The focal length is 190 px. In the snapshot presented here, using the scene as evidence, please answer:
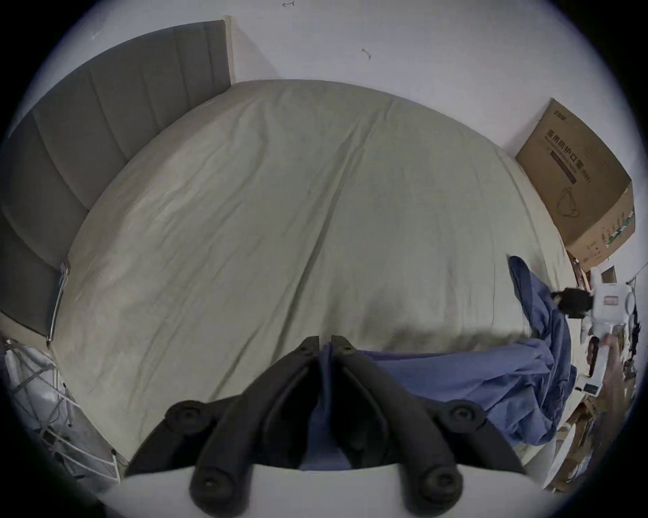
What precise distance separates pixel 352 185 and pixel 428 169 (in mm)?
175

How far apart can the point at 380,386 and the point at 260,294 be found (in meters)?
0.138

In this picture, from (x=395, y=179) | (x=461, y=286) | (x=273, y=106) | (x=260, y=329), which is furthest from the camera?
(x=273, y=106)

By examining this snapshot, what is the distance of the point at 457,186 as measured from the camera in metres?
0.288

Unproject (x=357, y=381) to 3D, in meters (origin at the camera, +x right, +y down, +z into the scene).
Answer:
(0.013, 0.049, 0.066)

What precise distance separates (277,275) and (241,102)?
0.556m

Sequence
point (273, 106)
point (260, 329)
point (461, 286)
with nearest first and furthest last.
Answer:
point (260, 329), point (461, 286), point (273, 106)

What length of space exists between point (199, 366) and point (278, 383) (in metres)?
0.129

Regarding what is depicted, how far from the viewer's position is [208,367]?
13.5cm

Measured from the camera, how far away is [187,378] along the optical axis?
0.414ft

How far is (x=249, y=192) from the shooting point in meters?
0.226

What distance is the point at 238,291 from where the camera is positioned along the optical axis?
0.170 metres

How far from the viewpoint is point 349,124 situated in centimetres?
34.4

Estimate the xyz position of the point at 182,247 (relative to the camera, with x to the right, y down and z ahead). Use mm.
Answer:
(-164, -14, 183)

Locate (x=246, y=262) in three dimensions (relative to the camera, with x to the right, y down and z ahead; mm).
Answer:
(-78, 2, 184)

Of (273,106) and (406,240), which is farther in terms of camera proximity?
(273,106)

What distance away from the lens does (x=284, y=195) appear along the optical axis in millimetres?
228

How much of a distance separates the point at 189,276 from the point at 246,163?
0.185m

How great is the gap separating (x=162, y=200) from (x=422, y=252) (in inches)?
14.53

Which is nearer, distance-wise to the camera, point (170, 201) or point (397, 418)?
point (397, 418)

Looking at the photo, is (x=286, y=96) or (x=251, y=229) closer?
(x=251, y=229)

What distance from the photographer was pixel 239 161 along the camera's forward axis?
0.255m

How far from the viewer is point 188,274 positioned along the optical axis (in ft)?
0.559
